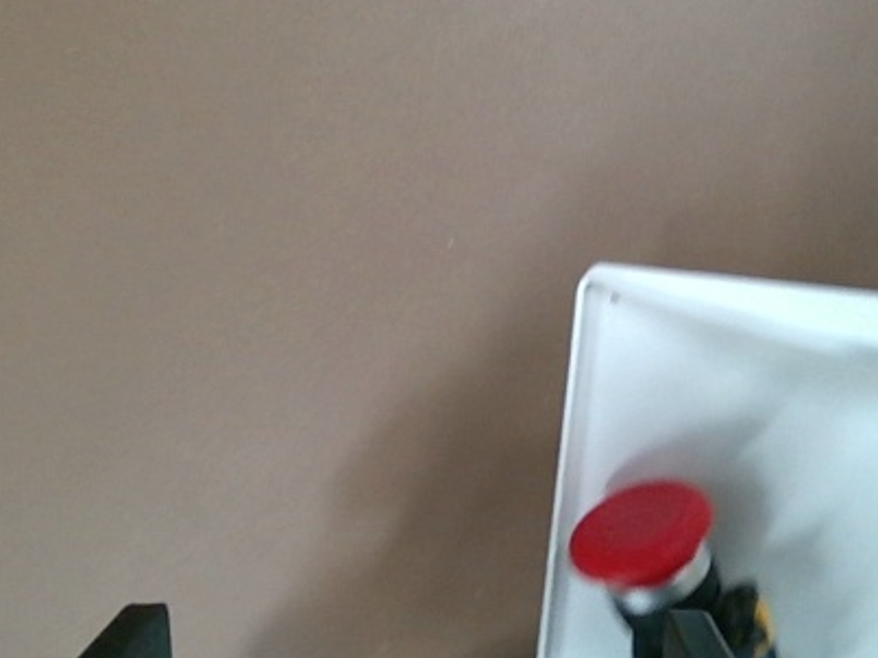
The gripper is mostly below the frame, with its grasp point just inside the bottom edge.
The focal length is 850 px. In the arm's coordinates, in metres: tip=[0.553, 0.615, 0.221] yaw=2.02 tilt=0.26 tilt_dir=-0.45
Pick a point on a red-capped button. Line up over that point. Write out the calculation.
Red-capped button: pixel (645, 530)
Where the gripper would land: (552, 325)
Offset right in the image: about 0.043 m
Offset up in the image: about -0.008 m
Image right, in the arm's axes = (cos(yaw), sin(yaw)) = (cos(2.02), sin(2.02)) = (-0.434, 0.901)
Image up, in the arm's axes = (-sin(yaw), cos(yaw)) = (-0.901, -0.434)
Move = offset right * image right + offset up * image up = 0.043 * (-0.434, 0.901) + (-0.008) * (-0.901, -0.434) = (-0.011, 0.042) m
Target = tip + move = (0.553, 0.615) + (-0.011, 0.042) = (0.542, 0.657) m
Distance to move = sqrt((-0.011)^2 + 0.042^2) = 0.043 m
Lined up already (within 0.02 m)? 0.043 >= 0.02, so no
